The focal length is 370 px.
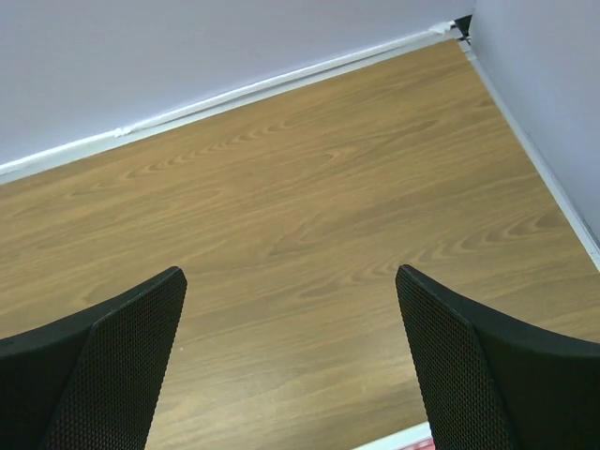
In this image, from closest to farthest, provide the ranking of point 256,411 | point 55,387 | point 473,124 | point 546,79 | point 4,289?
point 55,387
point 256,411
point 546,79
point 473,124
point 4,289

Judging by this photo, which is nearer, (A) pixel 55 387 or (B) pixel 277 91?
(A) pixel 55 387

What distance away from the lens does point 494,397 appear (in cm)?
7.6

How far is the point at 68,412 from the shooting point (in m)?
0.078

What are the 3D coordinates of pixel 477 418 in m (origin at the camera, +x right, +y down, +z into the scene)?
(0.040, 0.043, 0.083)

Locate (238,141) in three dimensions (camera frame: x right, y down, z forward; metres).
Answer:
(-0.088, -0.120, 0.514)

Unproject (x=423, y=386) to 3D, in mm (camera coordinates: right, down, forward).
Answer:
(40, 52, 121)

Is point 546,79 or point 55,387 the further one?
point 546,79

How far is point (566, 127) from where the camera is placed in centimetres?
38.1

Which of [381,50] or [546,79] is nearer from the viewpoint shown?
[546,79]

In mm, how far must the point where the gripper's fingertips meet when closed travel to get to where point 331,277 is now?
254

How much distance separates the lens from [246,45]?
1.652ft

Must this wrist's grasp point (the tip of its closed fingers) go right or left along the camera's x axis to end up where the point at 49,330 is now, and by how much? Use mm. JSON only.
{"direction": "left", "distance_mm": 54}

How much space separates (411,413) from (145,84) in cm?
52.9

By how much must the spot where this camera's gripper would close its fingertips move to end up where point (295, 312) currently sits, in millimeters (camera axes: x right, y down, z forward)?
(-1, 70, 241)

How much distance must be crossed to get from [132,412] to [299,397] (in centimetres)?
27.5

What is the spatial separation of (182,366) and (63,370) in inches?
13.56

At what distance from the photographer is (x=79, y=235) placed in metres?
0.499

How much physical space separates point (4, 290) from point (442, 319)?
1.906 ft

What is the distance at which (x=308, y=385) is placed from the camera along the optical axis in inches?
14.01

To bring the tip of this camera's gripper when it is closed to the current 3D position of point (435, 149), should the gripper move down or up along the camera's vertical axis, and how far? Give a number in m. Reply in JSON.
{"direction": "up", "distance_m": 0.113}

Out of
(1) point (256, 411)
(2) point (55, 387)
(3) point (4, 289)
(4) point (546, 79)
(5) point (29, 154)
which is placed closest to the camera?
(2) point (55, 387)

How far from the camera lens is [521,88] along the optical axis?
0.434 meters

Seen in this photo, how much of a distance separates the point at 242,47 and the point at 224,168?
0.170 m

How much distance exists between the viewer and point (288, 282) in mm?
406

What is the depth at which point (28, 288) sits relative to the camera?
0.477 meters

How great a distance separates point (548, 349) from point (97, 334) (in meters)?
0.097
